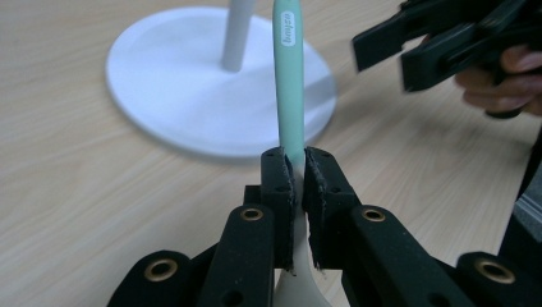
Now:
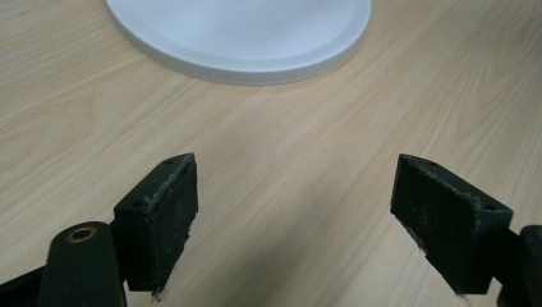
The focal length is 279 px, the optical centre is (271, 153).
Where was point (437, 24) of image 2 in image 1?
[391, 122]
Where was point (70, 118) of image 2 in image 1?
[54, 182]
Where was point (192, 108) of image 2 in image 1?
[166, 182]
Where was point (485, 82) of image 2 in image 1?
[425, 178]
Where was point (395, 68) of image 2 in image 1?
[350, 159]
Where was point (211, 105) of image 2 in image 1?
[183, 181]
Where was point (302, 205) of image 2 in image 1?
hidden
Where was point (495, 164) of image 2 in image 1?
hidden
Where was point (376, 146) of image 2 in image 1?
hidden
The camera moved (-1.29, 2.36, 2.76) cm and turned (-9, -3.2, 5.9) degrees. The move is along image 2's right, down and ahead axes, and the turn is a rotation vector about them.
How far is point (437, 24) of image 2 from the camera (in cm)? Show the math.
Match in image 1: (391, 122)
Lens distortion: small
With the camera's turn undone = (391, 122) rotated by (9, 3.2, -5.9) degrees = (408, 61)
Disparity in y = 61 − 24 = 37 px
Pixels from centre = 61 − 153 = -92 px
Depth = (focal length × move down − pixels from centre × move ahead) / disparity = (279 × 2.36 − (-92) × 2.76) / 37 = (658.44 − (-253.92)) / 37 = 912.36 / 37 = 24.7 cm
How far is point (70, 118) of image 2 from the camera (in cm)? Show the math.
Match in image 1: (54, 182)
Lens distortion: small
With the camera's turn undone = (54, 182) rotated by (9, 3.2, -5.9) degrees = (82, 158)
Disparity in y = 158 − 118 = 40 px
Pixels from centre = 158 − 153 = 5 px
Depth = (focal length × move down − pixels from centre × move ahead) / disparity = (279 × 2.36 − 5 × 2.76) / 40 = (658.44 − 13.8) / 40 = 644.64 / 40 = 16.1 cm
